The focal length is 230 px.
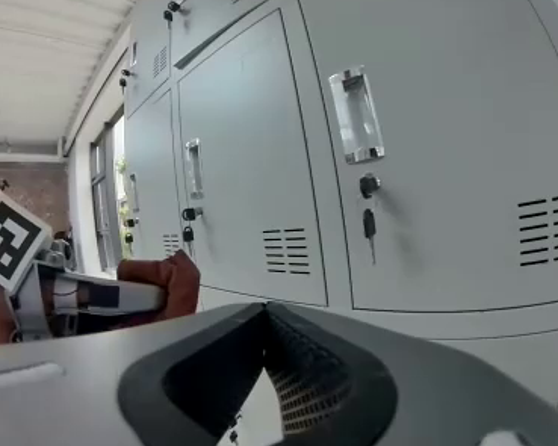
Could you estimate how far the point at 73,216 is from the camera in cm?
331.6

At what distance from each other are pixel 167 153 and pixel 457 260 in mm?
513

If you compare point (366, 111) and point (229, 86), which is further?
point (229, 86)

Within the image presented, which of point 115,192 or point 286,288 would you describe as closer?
point 286,288

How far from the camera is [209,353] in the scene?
7.3cm

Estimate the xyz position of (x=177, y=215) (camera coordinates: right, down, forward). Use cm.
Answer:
(-20.6, -1.2, 44.0)

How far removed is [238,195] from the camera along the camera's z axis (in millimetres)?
337

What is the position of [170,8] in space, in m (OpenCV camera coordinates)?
(-0.230, -0.452, 0.328)

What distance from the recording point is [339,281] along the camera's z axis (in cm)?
26.6

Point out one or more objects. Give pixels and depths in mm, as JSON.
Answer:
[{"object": "cloth", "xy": [176, 281], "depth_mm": 208}, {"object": "lockers", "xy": [446, 156], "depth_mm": 185}]

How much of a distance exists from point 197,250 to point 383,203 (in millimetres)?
330

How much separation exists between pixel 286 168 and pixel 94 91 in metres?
3.22

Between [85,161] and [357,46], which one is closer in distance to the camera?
[357,46]

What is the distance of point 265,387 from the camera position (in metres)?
0.36

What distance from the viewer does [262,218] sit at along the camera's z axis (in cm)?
31.7

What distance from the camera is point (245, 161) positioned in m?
0.32

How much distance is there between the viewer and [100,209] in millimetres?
3178
